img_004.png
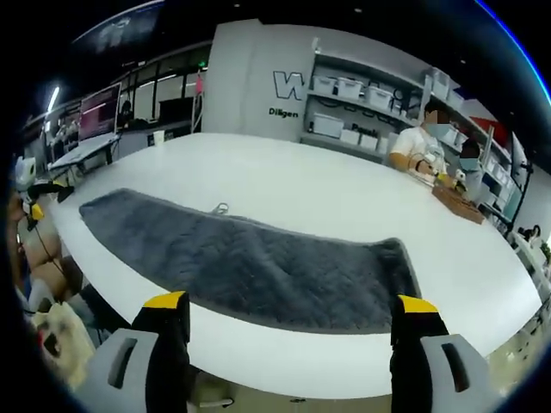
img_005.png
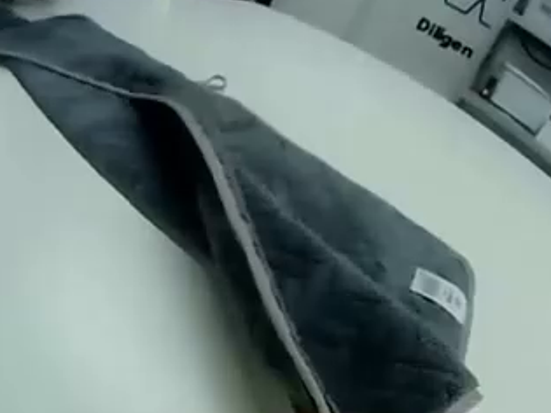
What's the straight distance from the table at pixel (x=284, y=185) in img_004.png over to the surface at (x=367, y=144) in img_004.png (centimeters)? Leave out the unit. 218.8
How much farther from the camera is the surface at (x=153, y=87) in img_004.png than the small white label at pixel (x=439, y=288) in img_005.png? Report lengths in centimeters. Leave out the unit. 243.5
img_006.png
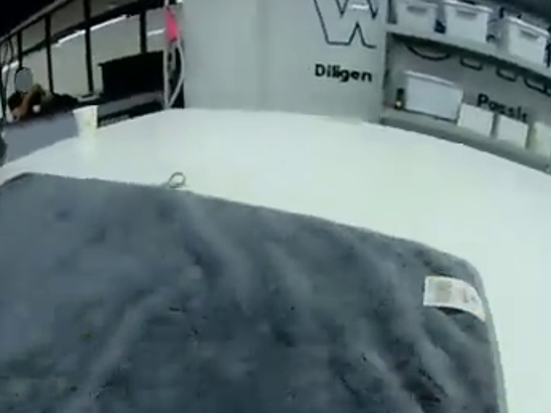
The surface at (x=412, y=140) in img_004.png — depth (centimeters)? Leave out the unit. 98.7
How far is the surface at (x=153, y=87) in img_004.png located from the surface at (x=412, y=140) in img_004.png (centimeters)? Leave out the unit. 508.7
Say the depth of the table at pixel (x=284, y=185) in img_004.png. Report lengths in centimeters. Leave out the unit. 51.6
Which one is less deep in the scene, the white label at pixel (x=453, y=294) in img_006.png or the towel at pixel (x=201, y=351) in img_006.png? towel
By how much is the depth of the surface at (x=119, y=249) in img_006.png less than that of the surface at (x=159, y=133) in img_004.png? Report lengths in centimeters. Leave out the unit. 49.7
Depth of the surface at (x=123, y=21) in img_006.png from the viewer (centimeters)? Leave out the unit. 343.1
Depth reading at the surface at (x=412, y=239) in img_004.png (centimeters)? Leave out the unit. 36.9
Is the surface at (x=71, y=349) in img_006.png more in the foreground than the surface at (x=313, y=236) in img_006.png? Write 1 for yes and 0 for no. 1
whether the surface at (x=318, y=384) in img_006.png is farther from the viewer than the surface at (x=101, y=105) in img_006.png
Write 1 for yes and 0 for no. 0
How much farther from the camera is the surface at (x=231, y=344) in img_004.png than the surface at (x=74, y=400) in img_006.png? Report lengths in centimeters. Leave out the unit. 2.5
